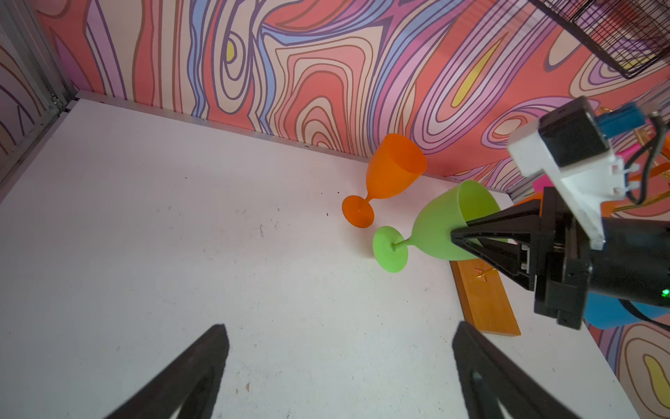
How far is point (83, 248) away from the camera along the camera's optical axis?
0.294 m

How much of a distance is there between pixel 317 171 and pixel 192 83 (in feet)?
0.925

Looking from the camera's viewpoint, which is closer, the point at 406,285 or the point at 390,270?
the point at 390,270

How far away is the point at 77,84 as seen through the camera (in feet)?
1.376

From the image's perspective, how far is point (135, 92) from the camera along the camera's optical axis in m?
0.440

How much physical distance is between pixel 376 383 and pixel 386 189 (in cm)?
27.3

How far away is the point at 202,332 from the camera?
295mm

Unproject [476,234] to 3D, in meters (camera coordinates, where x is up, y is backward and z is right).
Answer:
(-0.027, -0.236, 0.140)

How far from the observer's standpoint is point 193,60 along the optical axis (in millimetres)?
412

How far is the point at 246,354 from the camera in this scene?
30.0 centimetres

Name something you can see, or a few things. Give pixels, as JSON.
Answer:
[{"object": "standing orange glass", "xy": [395, 170]}, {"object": "green wine glass", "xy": [434, 224]}]

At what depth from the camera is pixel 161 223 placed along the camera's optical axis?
0.343 meters

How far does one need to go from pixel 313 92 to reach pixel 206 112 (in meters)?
0.227

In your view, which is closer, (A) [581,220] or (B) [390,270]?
(A) [581,220]

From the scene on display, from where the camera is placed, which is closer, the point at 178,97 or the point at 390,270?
the point at 390,270

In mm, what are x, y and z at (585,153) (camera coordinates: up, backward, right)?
(31, -147, 156)

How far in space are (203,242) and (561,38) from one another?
74.6cm

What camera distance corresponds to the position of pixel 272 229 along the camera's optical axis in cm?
40.5
